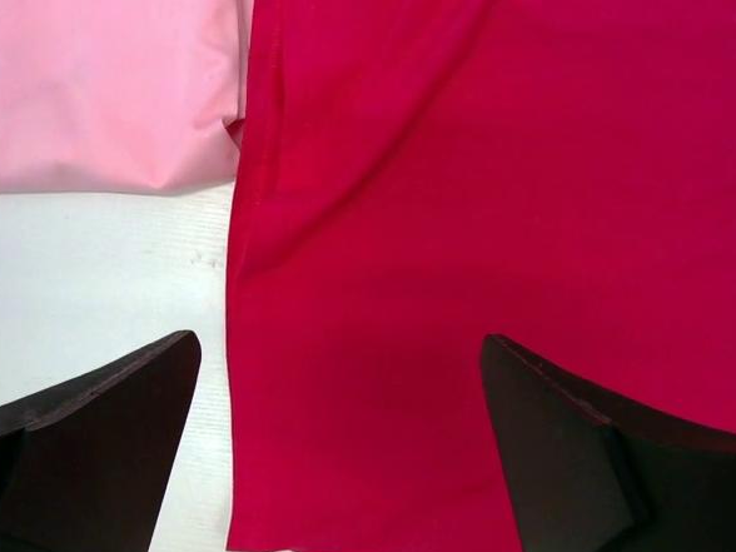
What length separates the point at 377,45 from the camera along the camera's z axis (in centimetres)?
28.2

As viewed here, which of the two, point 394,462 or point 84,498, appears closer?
point 84,498

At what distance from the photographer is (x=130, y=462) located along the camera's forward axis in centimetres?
10.7

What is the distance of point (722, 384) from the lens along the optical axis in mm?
285

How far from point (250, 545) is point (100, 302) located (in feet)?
0.582

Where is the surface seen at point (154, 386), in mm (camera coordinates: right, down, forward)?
(-54, 28, 120)

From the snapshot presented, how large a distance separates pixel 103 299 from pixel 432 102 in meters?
0.234

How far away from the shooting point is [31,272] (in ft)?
0.993

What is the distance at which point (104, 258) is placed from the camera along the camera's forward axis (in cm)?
30.1

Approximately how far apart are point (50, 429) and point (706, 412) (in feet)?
1.080

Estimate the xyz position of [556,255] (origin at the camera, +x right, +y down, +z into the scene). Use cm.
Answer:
(11.0, -1.2, 28.7)

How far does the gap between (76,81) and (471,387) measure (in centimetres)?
29.0

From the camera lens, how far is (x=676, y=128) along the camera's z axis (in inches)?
11.11

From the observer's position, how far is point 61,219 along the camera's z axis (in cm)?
30.1

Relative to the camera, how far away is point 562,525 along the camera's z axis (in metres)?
0.092

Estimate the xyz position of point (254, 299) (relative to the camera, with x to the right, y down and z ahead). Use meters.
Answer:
(-0.068, 0.014, 0.292)

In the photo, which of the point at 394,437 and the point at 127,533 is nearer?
the point at 127,533

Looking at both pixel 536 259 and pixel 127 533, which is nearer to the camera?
pixel 127 533

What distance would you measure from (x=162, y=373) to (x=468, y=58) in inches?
9.64

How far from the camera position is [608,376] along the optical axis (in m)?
0.287

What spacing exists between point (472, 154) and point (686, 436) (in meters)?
0.235
